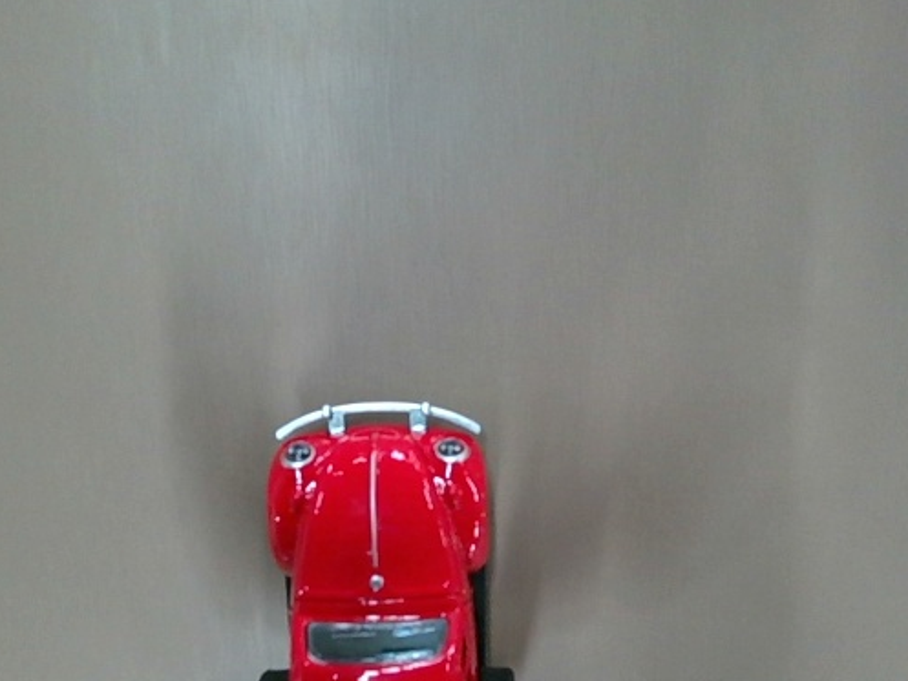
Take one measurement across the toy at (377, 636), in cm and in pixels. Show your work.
Actual size ≈ 3.4 cm
Opposite edges: (291, 636), (475, 636)
Apparent size = 475 − 291 = 184 px
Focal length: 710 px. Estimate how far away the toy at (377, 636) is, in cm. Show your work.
Depth = focal length × actual size ÷ apparent size = 710 × 3.4 ÷ 184 = 13.1 cm
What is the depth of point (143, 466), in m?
0.16
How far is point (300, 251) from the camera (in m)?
0.15
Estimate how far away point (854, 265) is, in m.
0.15
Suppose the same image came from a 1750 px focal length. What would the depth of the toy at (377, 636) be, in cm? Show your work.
Depth = focal length × actual size ÷ apparent size = 1750 × 3.4 ÷ 184 = 32.3 cm
